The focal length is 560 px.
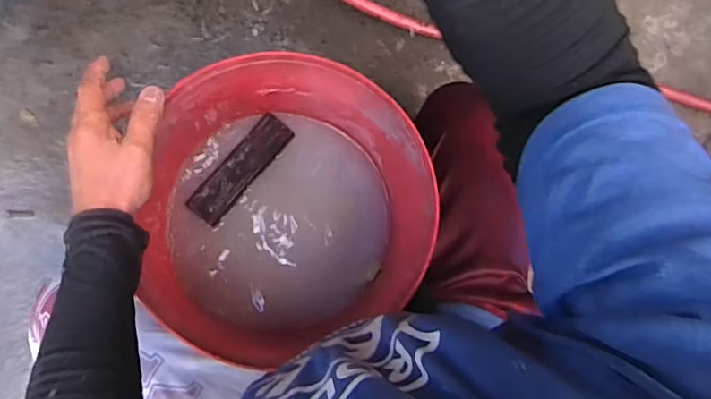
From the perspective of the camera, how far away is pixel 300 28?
3.048 ft

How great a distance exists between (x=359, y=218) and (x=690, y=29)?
75.2 cm

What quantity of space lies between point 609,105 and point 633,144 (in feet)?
0.082

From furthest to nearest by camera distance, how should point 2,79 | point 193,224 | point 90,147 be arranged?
point 2,79
point 193,224
point 90,147

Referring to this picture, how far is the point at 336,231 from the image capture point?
713 mm

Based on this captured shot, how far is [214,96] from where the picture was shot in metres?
0.600

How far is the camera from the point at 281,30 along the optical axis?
0.907 metres

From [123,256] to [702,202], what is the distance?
0.410 metres

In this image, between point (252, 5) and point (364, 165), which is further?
point (252, 5)

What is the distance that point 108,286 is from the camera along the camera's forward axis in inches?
17.47

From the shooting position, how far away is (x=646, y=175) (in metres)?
0.256

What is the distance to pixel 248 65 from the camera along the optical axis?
555mm

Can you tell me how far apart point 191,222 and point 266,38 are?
36.6 centimetres

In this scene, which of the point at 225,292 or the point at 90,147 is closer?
the point at 90,147

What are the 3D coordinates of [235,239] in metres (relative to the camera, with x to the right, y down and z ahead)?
(-0.149, 0.050, 0.695)

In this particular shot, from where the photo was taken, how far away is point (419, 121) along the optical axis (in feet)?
2.407

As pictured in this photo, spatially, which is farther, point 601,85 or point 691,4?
point 691,4

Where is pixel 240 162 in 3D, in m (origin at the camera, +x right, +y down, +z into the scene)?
(-0.144, -0.047, 0.696)

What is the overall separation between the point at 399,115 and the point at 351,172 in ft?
0.574

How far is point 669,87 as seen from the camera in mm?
987

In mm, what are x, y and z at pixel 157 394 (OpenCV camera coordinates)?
(-202, 199, 566)

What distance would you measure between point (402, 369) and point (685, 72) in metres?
0.926

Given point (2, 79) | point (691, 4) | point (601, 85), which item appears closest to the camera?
point (601, 85)
